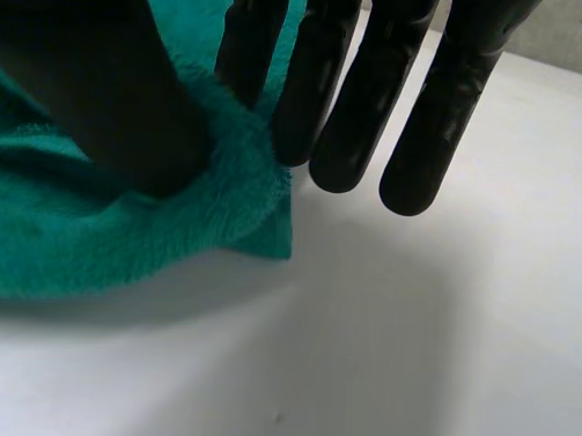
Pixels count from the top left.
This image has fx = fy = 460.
depth reading for the surface at (555, 115): 406 millimetres.
depth of the surface at (566, 56): 570 millimetres.
the surface at (538, 50) z distance from camera: 586 millimetres.
the surface at (542, 215) observed depth: 282 millimetres.
